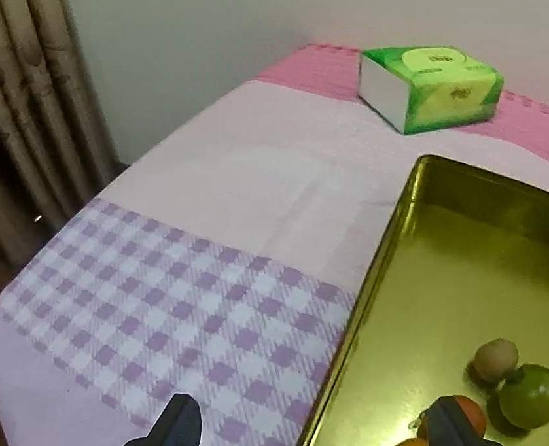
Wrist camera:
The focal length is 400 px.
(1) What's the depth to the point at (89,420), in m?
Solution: Approximately 0.199 m.
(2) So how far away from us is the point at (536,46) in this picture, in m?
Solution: Approximately 0.399 m.
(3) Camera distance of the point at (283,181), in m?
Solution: Approximately 0.332 m.
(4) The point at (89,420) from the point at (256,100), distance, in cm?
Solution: Approximately 36.2 cm.
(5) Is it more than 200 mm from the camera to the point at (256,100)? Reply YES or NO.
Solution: YES.
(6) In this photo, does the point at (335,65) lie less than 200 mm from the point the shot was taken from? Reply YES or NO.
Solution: NO.
